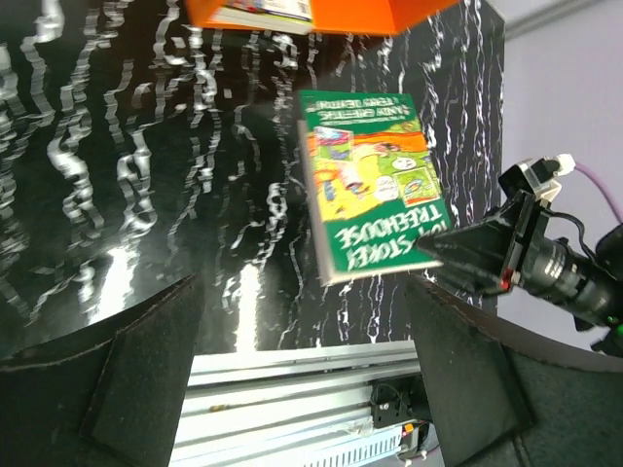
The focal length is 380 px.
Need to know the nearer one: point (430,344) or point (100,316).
point (430,344)

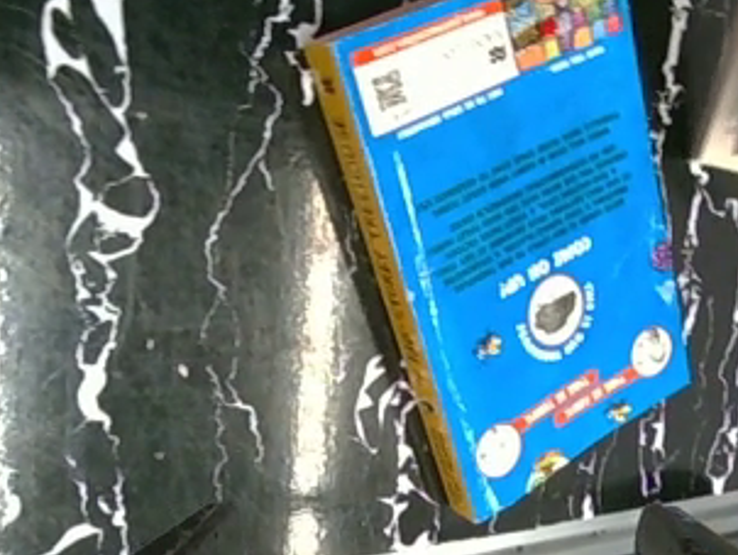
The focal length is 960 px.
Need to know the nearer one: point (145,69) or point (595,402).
point (145,69)

